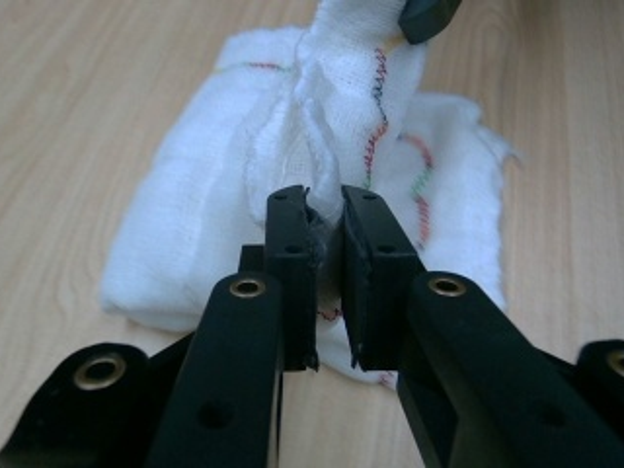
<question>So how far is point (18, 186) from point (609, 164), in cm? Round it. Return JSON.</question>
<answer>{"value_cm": 28}</answer>
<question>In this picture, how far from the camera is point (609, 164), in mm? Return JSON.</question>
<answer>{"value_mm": 188}</answer>
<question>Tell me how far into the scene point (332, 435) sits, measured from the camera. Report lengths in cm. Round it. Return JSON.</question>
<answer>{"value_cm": 14}</answer>
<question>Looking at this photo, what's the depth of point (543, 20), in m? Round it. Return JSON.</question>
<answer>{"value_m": 0.24}</answer>
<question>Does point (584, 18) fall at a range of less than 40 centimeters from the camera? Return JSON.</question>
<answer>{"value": true}</answer>
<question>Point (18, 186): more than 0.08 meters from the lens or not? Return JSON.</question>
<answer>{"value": true}</answer>
